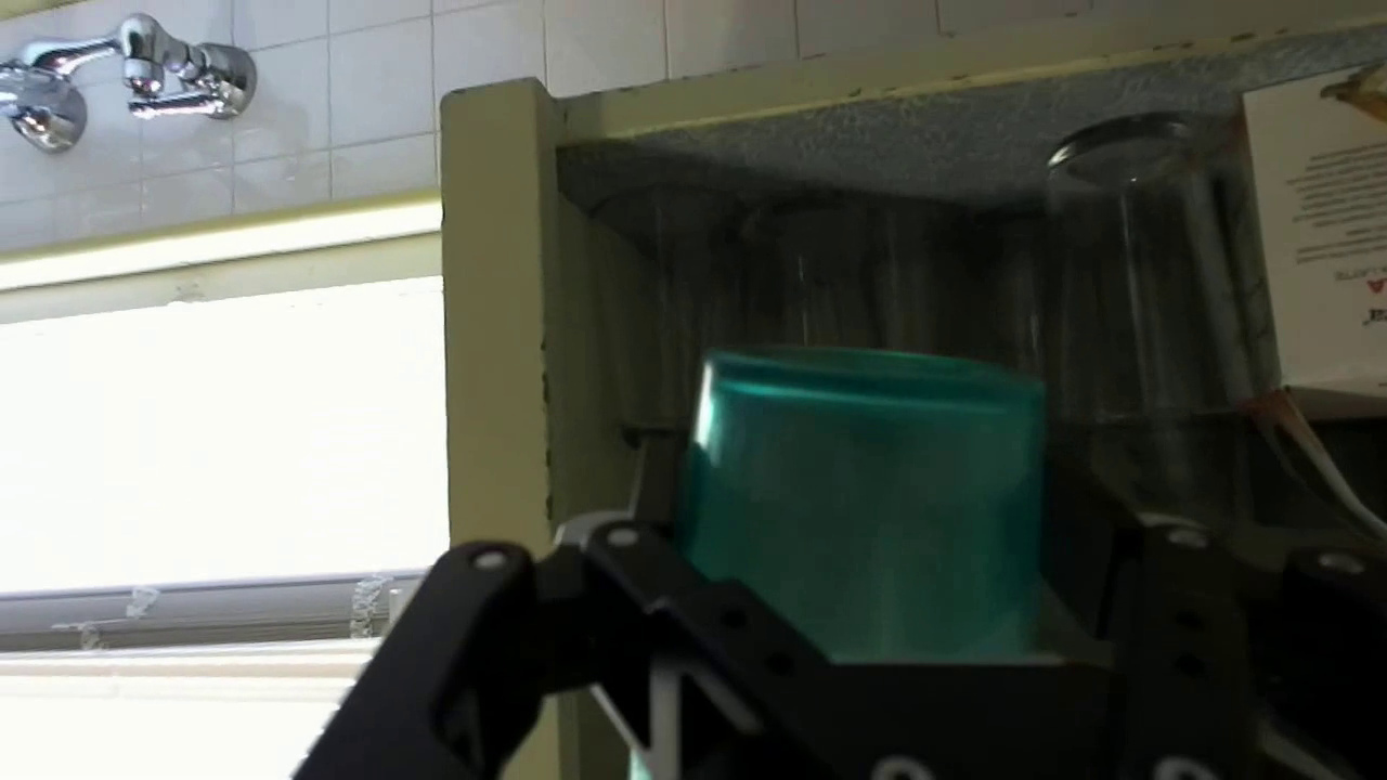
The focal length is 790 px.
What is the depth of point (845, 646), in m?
0.130
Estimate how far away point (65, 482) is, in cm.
85.3
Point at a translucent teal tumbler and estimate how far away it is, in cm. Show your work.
Location: (864, 475)
Endpoints: (683, 498), (1041, 513)
Size in pixels = √((1041 − 683)² + (513 − 498)²) = 358 px
Physical size ≈ 6.4 cm
Depth = focal length × physical size ÷ size in pixels = 790 × 6.4 ÷ 358 = 14.1 cm
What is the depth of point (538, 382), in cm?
32.4
